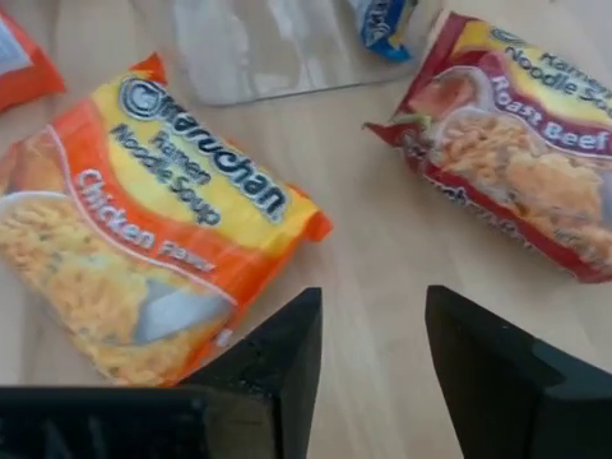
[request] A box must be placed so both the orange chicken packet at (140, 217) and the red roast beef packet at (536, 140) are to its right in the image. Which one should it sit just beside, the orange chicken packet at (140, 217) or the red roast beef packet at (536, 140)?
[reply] The orange chicken packet.
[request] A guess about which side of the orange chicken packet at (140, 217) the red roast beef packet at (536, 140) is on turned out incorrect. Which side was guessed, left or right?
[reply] Left.
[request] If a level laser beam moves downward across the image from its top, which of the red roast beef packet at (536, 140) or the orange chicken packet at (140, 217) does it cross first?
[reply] The red roast beef packet.
